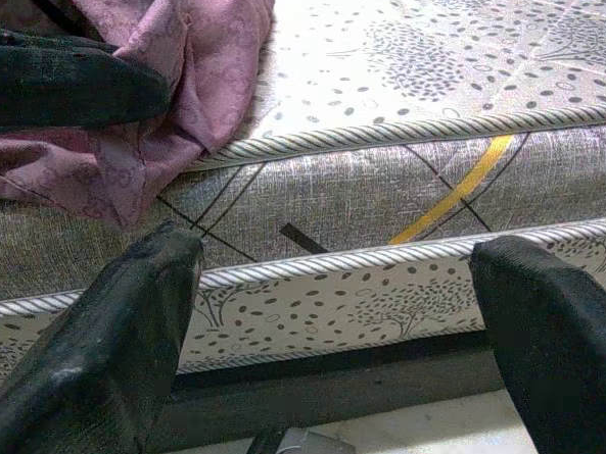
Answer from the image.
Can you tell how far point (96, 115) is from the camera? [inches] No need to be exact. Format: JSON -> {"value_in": 6}
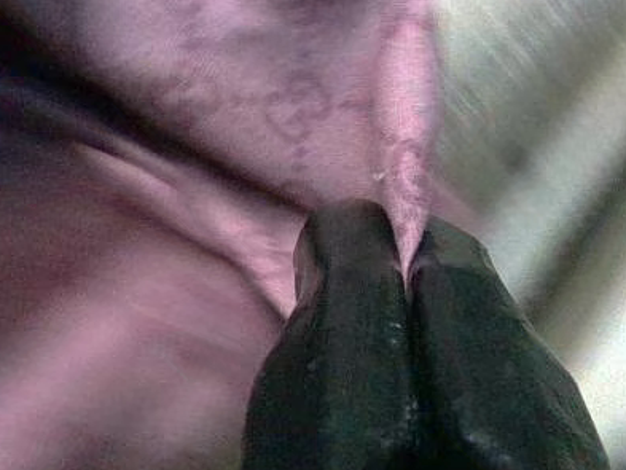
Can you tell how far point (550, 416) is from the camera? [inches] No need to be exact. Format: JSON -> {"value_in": 2}
